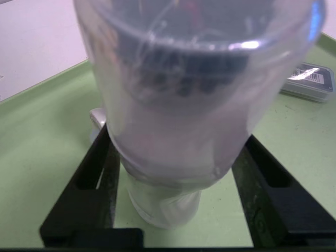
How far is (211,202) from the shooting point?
0.545ft

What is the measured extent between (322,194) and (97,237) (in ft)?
0.585

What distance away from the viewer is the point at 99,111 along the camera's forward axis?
0.147 meters

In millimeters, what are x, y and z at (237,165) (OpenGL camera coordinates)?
(34, -20, -115)

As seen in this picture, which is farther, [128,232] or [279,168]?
[279,168]

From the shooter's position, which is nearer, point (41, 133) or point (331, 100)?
point (41, 133)

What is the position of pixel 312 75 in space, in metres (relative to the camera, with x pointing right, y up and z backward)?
(0.138, 0.048, -0.224)

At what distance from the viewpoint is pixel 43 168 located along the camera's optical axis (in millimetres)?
166

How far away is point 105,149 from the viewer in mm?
105

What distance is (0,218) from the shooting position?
0.146m

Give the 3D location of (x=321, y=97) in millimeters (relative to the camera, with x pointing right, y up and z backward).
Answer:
(144, 27, -221)

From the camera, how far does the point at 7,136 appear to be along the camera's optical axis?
0.176 meters

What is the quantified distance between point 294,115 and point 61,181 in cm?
20.9

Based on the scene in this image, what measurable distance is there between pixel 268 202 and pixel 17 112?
201 millimetres

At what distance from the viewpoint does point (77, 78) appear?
213mm

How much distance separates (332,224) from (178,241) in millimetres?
100

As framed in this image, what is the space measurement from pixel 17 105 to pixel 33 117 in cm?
1.8

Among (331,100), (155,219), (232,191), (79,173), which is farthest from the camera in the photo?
(331,100)

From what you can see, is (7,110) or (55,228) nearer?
(55,228)

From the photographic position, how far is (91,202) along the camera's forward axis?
79 millimetres

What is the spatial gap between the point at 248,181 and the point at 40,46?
0.248 m

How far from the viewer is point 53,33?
24.8cm

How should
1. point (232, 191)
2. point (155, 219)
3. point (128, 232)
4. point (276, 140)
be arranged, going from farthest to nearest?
point (276, 140)
point (232, 191)
point (155, 219)
point (128, 232)
